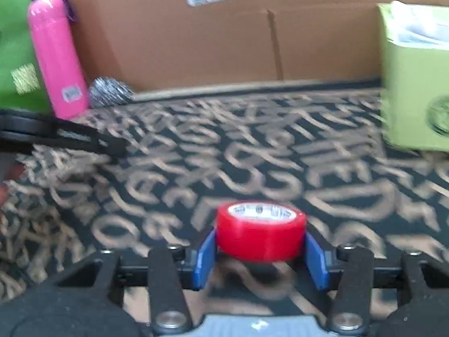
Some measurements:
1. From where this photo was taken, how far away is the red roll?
approx. 0.116 m
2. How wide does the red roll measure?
approx. 0.039 m
